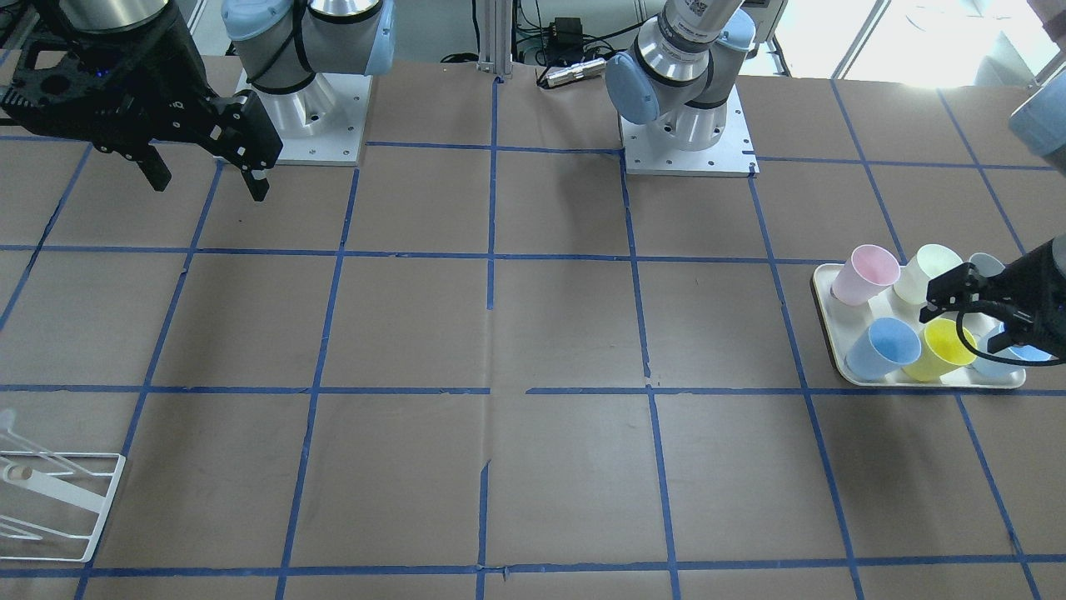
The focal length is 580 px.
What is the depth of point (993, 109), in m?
1.22
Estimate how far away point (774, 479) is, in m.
0.81
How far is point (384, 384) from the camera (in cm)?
85.2
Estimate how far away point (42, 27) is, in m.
0.37
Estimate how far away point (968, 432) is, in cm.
86.0
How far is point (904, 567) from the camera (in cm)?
75.9
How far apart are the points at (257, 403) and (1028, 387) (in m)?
1.16
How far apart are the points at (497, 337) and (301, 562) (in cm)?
39.8
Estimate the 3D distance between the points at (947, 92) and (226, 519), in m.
1.53
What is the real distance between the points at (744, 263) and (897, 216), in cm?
32.2
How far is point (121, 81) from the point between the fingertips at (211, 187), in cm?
14.1
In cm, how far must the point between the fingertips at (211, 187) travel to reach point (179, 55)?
14.6
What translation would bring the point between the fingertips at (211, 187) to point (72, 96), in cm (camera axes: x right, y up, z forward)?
1.4, 1.9, -17.8
